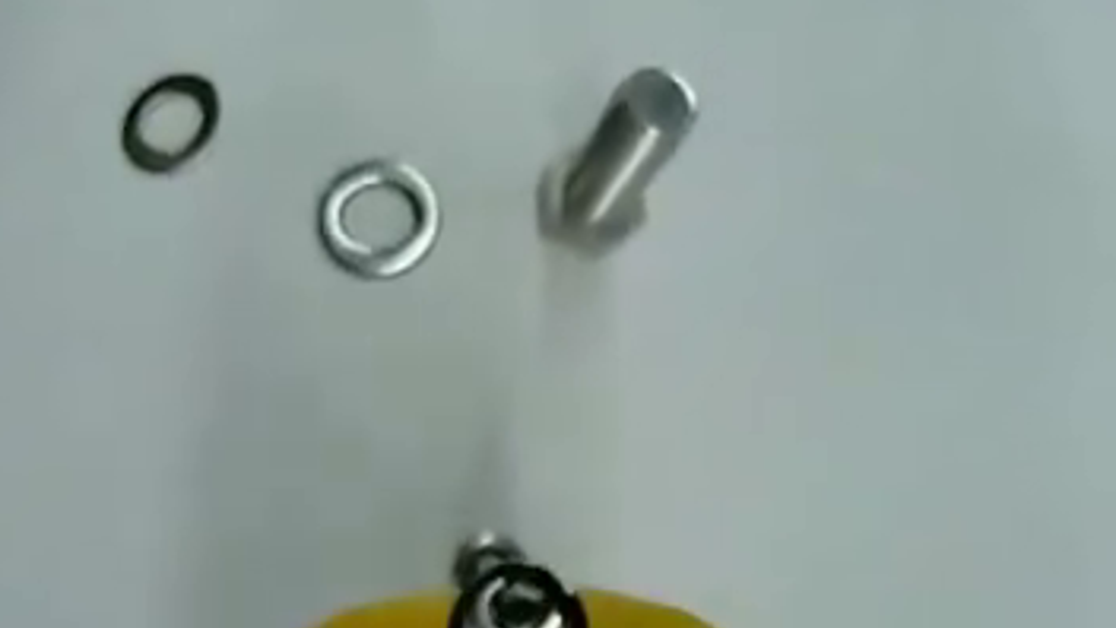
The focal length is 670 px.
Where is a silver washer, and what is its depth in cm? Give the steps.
Position in the image: (397, 176)
Edge pixels: (321, 218), (439, 218)
Span in the image = 439 - 321 = 118 px
True span: about 3.4 cm
Distance from the camera = focal length * true span / span in the image = 670 * 3.4 / 118 = 19.3 cm
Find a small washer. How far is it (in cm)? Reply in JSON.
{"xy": [160, 160], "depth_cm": 18.7}
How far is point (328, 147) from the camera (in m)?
0.20
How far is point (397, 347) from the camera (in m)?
0.18
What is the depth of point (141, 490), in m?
0.16
